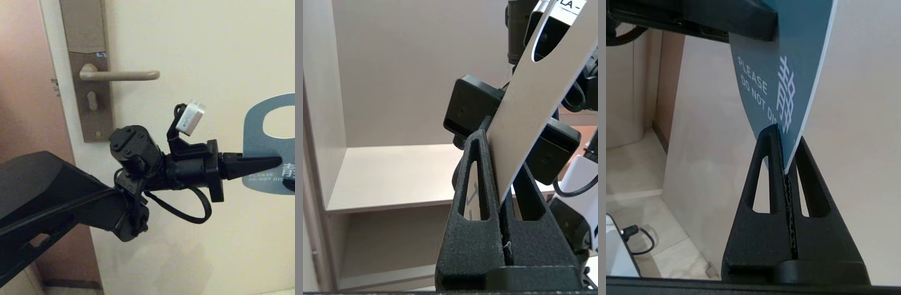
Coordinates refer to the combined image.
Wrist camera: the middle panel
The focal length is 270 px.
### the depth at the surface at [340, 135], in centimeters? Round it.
about 107 centimeters

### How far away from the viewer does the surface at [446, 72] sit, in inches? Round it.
about 44 inches

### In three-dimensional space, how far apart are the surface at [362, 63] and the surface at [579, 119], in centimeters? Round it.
about 104 centimeters

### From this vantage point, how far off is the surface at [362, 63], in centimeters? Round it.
about 104 centimeters

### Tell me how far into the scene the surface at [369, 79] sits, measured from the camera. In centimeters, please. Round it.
about 107 centimeters

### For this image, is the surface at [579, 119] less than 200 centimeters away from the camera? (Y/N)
Y

